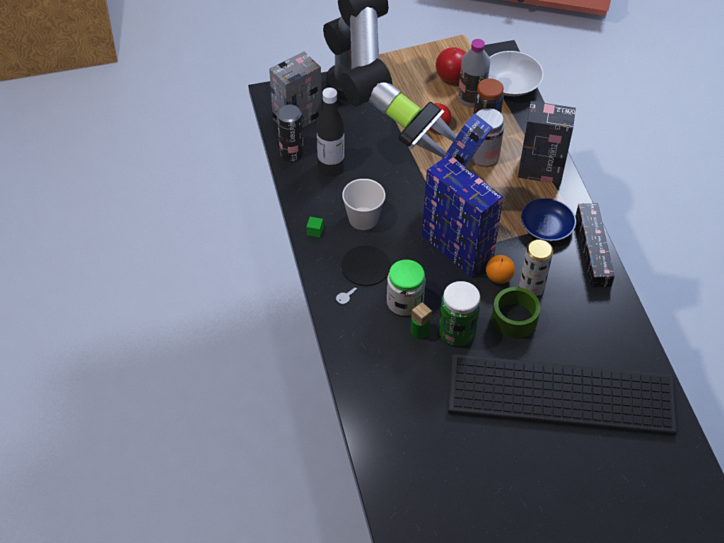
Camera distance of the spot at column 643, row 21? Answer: 12.8 ft.
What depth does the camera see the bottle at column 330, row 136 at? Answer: 8.2 ft.
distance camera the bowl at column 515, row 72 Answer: 9.2 ft.
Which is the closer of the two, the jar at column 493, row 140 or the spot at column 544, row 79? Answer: The jar at column 493, row 140.
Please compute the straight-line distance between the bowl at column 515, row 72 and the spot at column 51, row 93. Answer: 5.3 ft.
